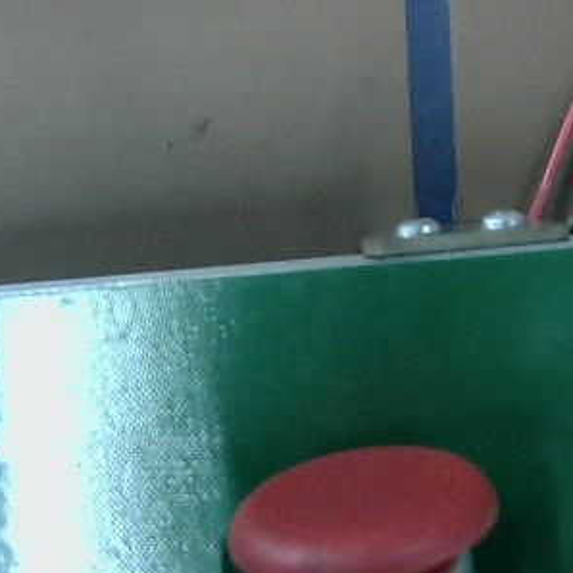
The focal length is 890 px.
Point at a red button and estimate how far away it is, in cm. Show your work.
Position in the image: (364, 527)
Edge pixels: (231, 526), (491, 526)
Size in pixels = 491 - 231 = 260 px
Real size: about 4.0 cm
Depth = focal length * real size / size in pixels = 890 * 4.0 / 260 = 13.7 cm
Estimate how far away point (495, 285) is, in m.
0.146
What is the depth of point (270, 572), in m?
0.133
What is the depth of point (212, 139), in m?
0.217
